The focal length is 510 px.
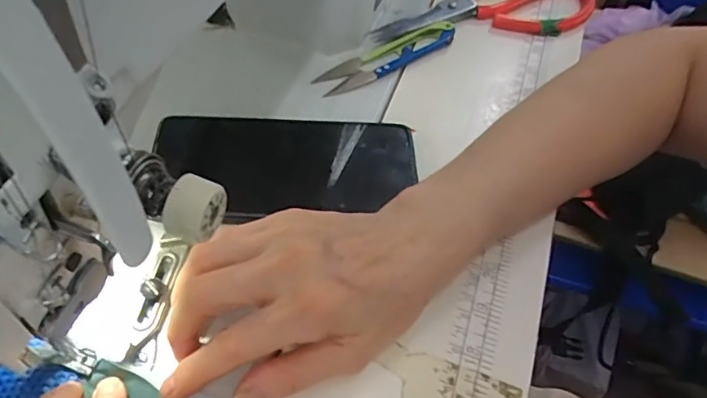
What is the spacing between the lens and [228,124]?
13.16 inches

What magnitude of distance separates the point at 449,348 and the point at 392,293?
5.3 centimetres

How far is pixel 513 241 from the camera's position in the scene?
0.312 metres

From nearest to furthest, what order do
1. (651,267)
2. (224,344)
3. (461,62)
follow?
(224,344) → (461,62) → (651,267)

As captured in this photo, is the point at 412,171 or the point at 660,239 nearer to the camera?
the point at 412,171

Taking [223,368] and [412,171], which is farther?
[412,171]

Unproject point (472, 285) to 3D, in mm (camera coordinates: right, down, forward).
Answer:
(66, 48, 291)

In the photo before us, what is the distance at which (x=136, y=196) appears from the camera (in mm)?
159

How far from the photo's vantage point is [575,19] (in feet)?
1.455

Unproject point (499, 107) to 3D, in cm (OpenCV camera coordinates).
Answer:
(10.3, -6.5, 37.6)

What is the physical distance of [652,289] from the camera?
1.958ft

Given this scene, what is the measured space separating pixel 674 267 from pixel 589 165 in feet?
1.167

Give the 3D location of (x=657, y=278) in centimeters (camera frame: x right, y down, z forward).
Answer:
(33.4, 8.8, 58.9)

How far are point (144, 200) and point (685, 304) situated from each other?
24.62 inches

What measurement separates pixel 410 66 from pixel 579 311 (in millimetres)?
388

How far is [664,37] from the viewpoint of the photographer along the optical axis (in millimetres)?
351

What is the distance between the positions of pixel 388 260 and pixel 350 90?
0.554 feet

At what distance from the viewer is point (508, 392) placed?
0.258 m

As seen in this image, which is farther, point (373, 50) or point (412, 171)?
point (373, 50)

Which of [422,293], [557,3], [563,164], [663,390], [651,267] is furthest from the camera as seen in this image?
[663,390]

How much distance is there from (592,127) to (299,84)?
0.635ft

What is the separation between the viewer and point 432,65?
39.8 cm

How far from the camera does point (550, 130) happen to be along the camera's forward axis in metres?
0.303
